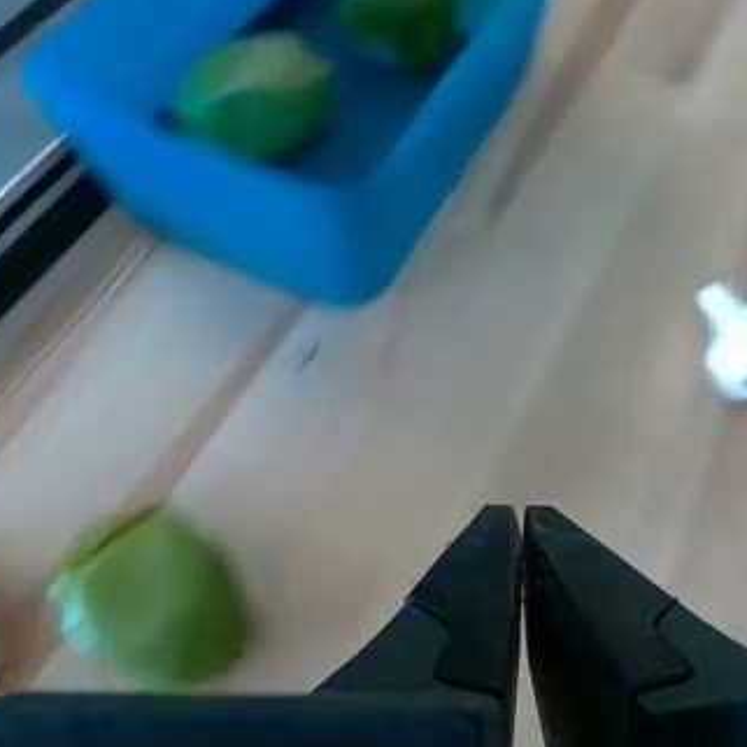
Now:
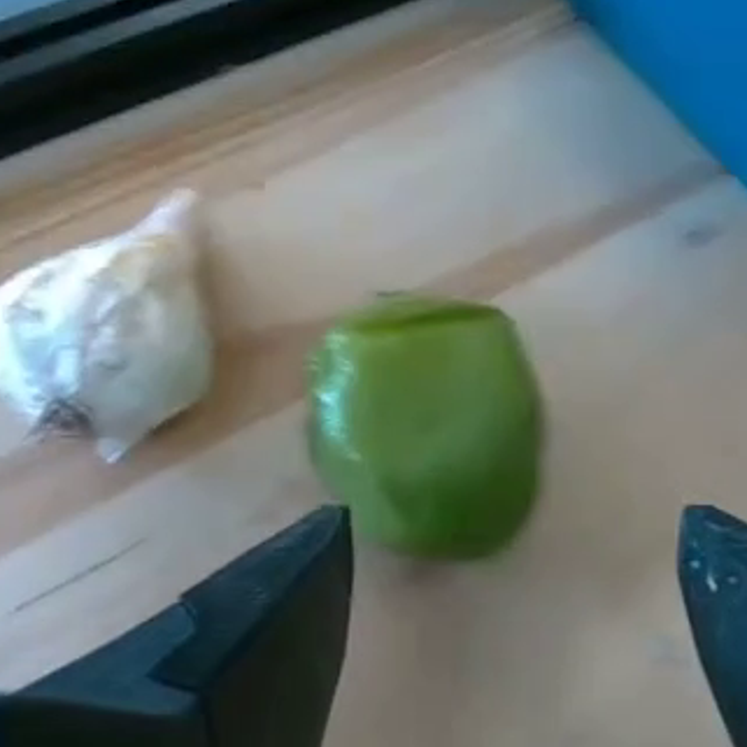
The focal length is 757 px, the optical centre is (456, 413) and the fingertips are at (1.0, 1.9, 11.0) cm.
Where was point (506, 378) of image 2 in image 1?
[183, 549]
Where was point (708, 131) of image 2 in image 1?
[279, 280]
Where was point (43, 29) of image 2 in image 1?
out of view
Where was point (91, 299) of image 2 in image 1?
out of view
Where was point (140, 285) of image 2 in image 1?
out of view
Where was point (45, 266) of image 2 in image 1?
out of view
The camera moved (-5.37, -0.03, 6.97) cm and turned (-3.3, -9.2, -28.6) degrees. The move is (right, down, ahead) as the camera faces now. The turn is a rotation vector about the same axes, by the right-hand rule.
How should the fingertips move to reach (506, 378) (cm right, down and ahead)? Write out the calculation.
Same point in image 1: (183, 549)
Lens distortion: small
Without the rotation = (183, 549) rotated by (3.3, 9.2, 28.6) degrees = (291, 390)
Parallax in x = 291 - 506 = -215 px
Pixels from centre = 291 - 456 = -165 px
Depth = (focal length · move right - pixels from centre · move ahead) / parallax = (757 · (-5.37) - (-165) · 6.97) / (-215) = (-4065.09 - (-1150.05)) / (-215) = -2915.04 / (-215) = 13.6 cm
Right of the camera = (x - centre x) · depth / focal length = (506 - 456) · 13.6 / 757 = 0.9 cm
Down from the camera = (y - centre y) · depth / focal length = (378 - 413) · 13.6 / 757 = -0.6 cm
From the fingertips = (right, down, depth) - fingertips = (0.9, -0.6, 13.6) - (1.0, 1.9, 11.0) = (-0.1, -2.5, 2.6) cm
If I closed now, would that point be between the fingertips? no
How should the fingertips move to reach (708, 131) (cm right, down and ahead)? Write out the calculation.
Same point in image 1: (279, 280)
Lens distortion: small
Without the rotation = (279, 280) rotated by (3.3, 9.2, 28.6) degrees = (492, 200)
Parallax in x = 492 - 708 = -216 px
Pixels from centre = 492 - 456 = 36 px
Depth = (focal length · move right - pixels from centre · move ahead) / parallax = (757 · (-5.37) - 36 · 6.97) / (-216) = (-4065.09 - 250.92) / (-216) = -4316.01 / (-216) = 20.0 cm
Right of the camera = (x - centre x) · depth / focal length = (708 - 456) · 20.0 / 757 = 6.7 cm
Down from the camera = (y - centre y) · depth / focal length = (131 - 413) · 20.0 / 757 = -7.5 cm
From the fingertips = (right, down, depth) - fingertips = (6.7, -7.5, 20.0) - (1.0, 1.9, 11.0) = (5.7, -9.4, 9.0) cm
If I closed now, would that point be between the fingertips? no
